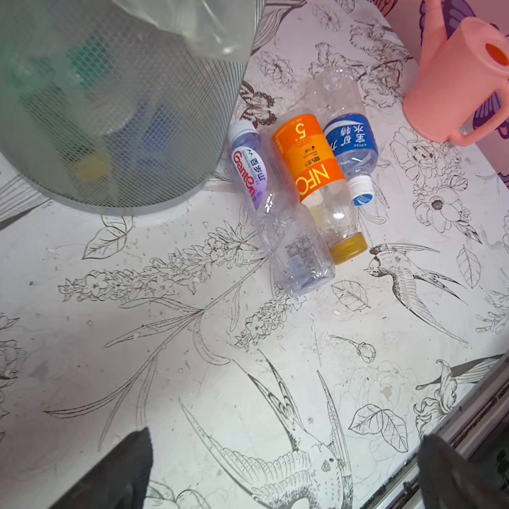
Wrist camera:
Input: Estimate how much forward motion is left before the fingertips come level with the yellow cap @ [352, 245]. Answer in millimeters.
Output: 242mm
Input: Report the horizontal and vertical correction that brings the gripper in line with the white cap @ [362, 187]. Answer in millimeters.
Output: right 86mm; up 10mm
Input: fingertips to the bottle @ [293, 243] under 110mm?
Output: no
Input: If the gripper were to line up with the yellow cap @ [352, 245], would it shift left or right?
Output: right
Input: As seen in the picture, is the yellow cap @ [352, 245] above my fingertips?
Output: yes
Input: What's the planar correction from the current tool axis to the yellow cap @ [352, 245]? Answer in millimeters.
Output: right 69mm; down 35mm
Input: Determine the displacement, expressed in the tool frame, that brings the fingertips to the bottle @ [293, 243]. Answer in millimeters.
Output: right 7mm; down 28mm; forward 232mm
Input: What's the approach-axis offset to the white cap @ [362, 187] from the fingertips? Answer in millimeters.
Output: 296mm
